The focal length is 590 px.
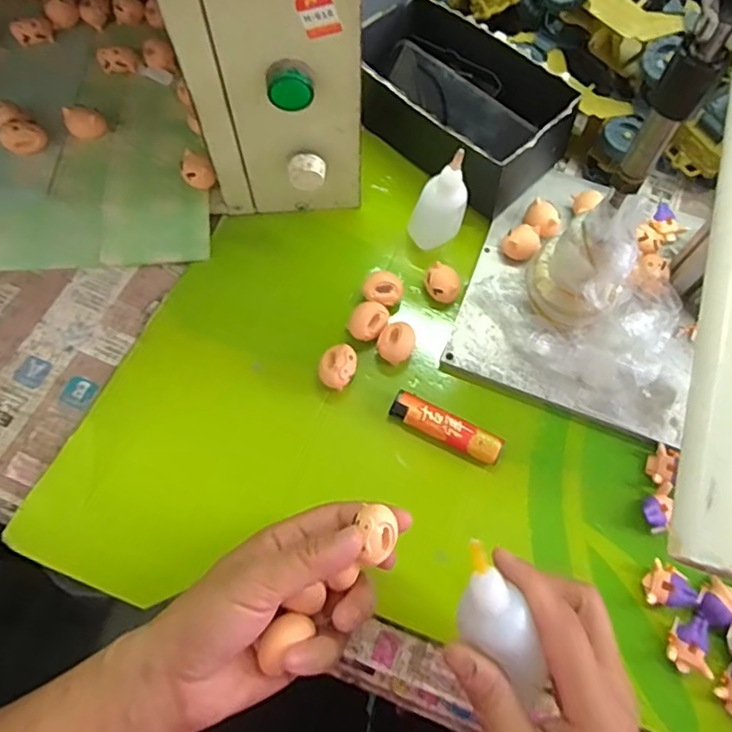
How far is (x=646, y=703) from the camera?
36.6 centimetres

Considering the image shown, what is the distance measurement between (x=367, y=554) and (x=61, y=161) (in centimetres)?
39.0

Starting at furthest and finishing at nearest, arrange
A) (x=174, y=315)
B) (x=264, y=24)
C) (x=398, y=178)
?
(x=398, y=178)
(x=174, y=315)
(x=264, y=24)

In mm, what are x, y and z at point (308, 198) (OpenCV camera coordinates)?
(-44, -135, 464)

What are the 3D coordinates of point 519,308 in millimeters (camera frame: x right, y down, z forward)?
(116, -45, 431)

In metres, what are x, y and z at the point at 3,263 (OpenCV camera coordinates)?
(-0.268, -0.081, 0.465)

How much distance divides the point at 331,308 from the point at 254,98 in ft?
0.529

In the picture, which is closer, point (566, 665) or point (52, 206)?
point (566, 665)

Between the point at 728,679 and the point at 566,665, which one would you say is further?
the point at 728,679

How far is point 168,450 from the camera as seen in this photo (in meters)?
0.414

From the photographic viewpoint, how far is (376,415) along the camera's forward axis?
42.4 centimetres

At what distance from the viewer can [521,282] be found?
442 mm

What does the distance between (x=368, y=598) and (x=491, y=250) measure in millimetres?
265

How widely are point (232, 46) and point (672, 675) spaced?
45.3 centimetres

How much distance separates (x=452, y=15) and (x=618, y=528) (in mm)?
424

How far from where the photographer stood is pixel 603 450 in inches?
16.15

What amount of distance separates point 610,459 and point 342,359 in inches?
7.83

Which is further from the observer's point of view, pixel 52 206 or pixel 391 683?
pixel 52 206

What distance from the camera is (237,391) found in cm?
42.8

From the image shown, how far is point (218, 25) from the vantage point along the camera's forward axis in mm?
313

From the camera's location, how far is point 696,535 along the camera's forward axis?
120 mm

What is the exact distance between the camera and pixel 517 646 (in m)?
0.290

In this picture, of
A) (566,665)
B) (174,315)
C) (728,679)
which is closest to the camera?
(566,665)
